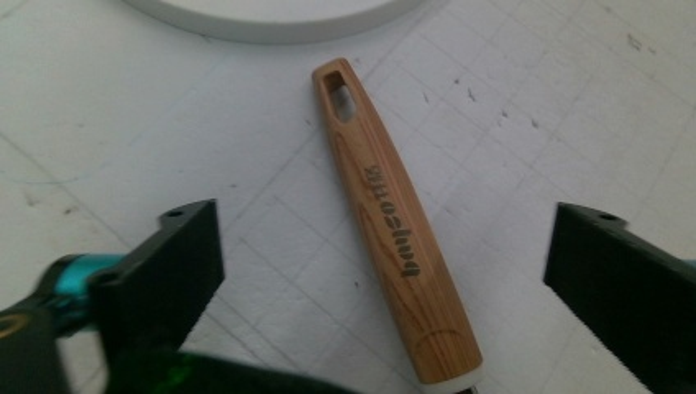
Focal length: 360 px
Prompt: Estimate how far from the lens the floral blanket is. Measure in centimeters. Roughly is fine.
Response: I don't see a floral blanket.

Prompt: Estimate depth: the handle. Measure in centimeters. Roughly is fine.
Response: Roughly 12 cm from the viewpoint.

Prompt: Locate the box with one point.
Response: I can't tell, because I don't see any box.

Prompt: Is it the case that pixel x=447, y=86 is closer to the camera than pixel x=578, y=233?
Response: No

